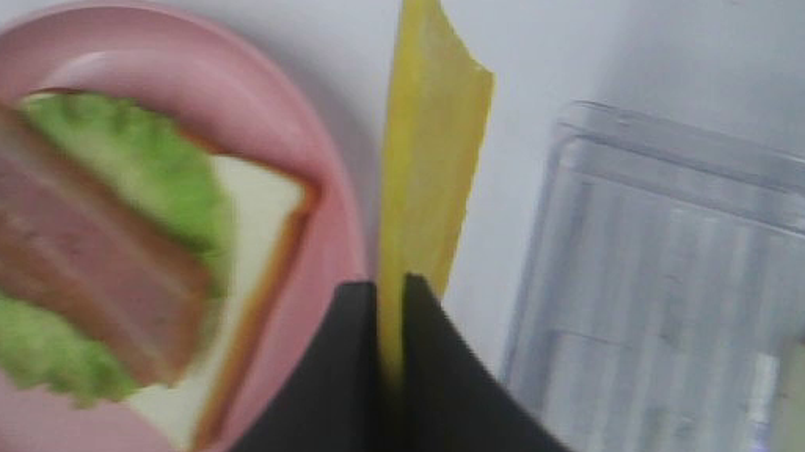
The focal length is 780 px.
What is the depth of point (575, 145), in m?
0.295
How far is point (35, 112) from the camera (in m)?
0.302
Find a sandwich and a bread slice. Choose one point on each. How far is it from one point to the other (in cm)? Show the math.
Sandwich: pixel (115, 250), depth ~ 28.6 cm
Bread slice: pixel (272, 203), depth ~ 28.6 cm
Difference across the image ~ 5.9 cm
Depth difference = 28.6 - 28.6 = 0.0 cm
Straight-line distance = sqrt(difference across the image**2 + depth difference**2) = sqrt(5.9**2 + 0.0**2) = 5.9 cm
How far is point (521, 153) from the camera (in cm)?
29.8
